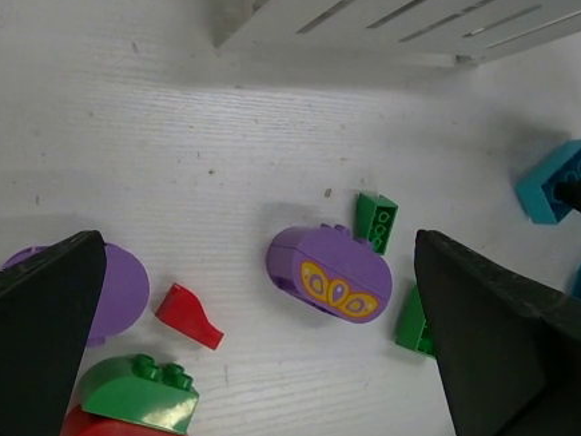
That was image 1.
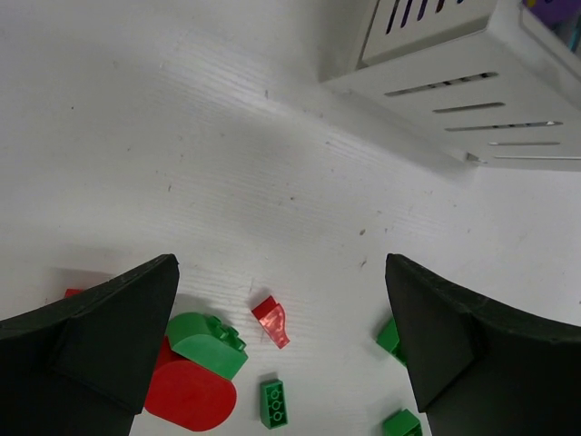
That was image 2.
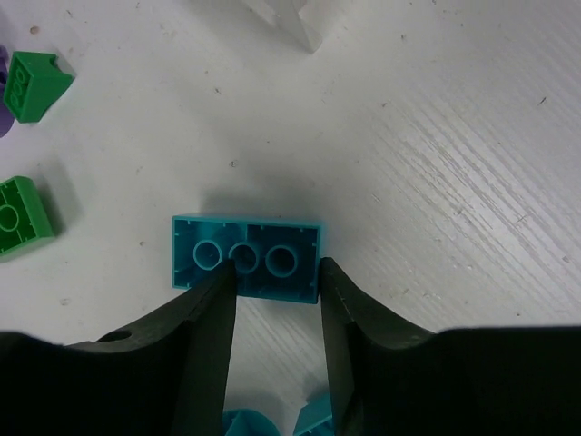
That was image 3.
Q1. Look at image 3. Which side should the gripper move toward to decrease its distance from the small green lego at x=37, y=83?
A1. left

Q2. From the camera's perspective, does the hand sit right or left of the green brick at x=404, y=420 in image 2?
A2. left

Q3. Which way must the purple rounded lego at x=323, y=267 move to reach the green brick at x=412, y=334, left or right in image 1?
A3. right

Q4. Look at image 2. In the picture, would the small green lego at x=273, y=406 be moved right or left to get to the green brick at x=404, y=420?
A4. right

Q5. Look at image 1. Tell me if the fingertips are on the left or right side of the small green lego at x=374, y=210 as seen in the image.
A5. left

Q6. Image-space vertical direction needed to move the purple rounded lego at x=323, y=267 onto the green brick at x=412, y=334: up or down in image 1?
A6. down

